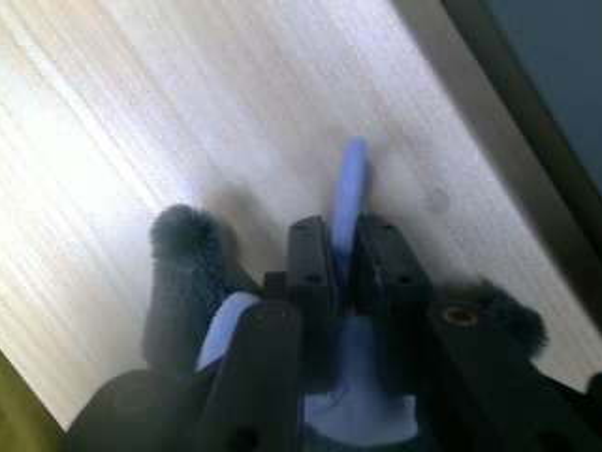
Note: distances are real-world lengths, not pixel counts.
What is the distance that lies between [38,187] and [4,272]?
3.5 centimetres

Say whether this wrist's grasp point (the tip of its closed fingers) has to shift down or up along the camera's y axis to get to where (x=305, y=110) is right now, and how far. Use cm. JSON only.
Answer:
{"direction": "up", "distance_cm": 3.8}

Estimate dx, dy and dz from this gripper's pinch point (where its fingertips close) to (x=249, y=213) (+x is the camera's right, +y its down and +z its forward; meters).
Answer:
(-0.024, -0.012, 0.002)

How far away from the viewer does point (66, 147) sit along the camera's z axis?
4.75 inches

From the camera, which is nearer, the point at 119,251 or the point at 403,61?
the point at 403,61

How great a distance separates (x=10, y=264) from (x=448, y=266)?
0.139 meters

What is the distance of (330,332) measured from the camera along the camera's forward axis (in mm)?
74

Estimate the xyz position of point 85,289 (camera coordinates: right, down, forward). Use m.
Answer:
(-0.070, 0.020, 0.132)

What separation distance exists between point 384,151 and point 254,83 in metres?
0.038

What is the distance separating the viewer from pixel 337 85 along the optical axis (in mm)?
101

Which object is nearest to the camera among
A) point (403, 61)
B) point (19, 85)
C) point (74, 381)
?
point (403, 61)

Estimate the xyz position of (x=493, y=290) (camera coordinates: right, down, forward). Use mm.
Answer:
(50, 17, 106)

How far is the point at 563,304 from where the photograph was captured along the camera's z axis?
0.103 meters

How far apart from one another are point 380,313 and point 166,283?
0.058 m

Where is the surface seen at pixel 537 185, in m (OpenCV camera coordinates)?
(0.057, -0.010, 0.098)

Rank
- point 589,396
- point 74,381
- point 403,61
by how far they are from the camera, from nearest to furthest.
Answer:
point 589,396 < point 403,61 < point 74,381

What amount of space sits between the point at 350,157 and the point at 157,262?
62 millimetres

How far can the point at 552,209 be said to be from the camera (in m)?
0.099

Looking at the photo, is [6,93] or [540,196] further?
[6,93]

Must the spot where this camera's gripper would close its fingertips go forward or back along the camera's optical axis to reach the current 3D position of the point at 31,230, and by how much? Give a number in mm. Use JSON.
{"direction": "forward", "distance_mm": 18}

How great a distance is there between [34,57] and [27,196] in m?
0.042

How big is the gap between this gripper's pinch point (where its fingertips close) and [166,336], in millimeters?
52

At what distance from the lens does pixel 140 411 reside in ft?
0.183

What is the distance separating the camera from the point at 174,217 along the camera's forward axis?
0.116m

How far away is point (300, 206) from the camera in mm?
111

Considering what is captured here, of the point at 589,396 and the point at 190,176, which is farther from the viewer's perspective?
the point at 190,176

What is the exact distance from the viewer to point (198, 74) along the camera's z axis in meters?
0.107
